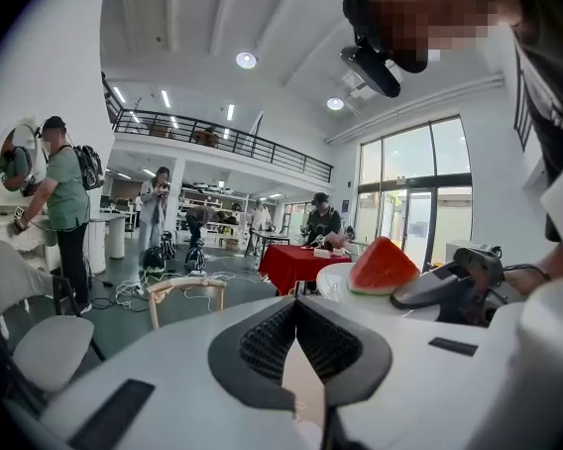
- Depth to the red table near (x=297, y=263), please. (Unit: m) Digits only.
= 1.24
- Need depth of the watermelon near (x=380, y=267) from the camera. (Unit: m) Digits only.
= 0.14
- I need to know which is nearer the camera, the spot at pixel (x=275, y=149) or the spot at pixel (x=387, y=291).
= spot at pixel (x=387, y=291)
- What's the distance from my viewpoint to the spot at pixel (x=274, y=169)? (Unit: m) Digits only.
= 4.64
